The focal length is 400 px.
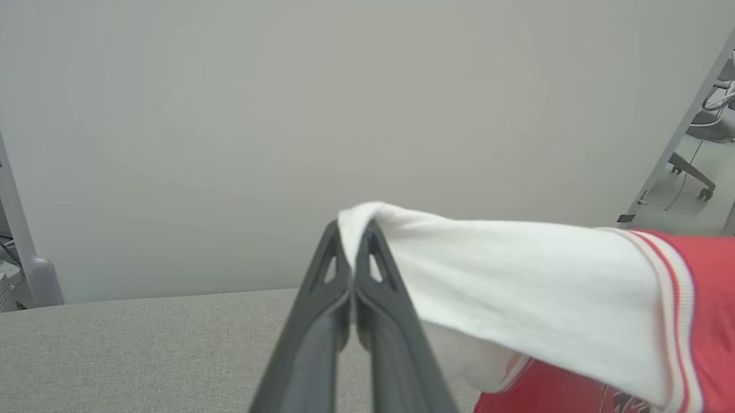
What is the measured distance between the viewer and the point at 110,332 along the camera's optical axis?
432 millimetres

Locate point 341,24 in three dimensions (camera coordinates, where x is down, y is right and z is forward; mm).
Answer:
(-260, -38, 565)

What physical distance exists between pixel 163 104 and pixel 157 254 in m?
0.288

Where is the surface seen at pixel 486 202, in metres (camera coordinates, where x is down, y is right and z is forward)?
(-0.008, 0.232, 0.811)

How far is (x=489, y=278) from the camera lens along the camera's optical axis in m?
0.116

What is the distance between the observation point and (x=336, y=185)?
2.332ft

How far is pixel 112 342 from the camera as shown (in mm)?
420

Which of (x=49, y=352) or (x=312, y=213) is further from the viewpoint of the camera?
(x=312, y=213)

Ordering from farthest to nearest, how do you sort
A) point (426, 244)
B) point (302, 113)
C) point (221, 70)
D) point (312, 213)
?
point (312, 213)
point (302, 113)
point (221, 70)
point (426, 244)

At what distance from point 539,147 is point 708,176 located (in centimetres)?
272.1

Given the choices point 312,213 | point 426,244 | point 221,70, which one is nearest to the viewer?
point 426,244

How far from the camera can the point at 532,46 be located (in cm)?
65.1

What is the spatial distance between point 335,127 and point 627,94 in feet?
1.746

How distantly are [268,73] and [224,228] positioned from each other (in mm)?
292

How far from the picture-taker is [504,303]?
0.383ft

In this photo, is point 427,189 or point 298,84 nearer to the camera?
point 298,84

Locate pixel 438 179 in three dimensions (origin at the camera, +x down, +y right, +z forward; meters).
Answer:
(-0.050, 0.130, 0.753)

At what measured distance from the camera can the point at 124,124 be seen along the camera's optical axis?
56.7 centimetres

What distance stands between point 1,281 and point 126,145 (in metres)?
0.426

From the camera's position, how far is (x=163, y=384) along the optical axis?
1.268ft

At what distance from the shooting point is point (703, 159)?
113.31 inches

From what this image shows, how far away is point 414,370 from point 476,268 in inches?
2.23

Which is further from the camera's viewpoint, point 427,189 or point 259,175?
point 427,189
